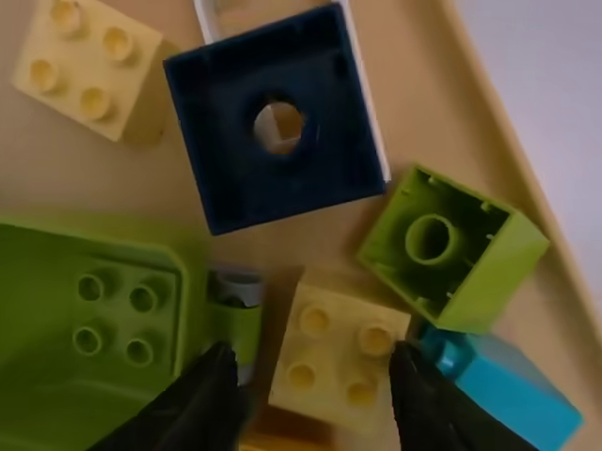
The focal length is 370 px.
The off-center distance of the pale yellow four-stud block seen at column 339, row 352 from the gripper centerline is 8 mm to the right.
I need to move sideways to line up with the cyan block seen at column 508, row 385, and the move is 47 mm to the right.
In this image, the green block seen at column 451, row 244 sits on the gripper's right.
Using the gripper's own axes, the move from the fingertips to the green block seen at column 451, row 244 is 34 mm to the right, 30 mm up and 9 mm forward.
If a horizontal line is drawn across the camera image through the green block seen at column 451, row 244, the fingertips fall below it.
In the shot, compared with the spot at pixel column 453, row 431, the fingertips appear higher.
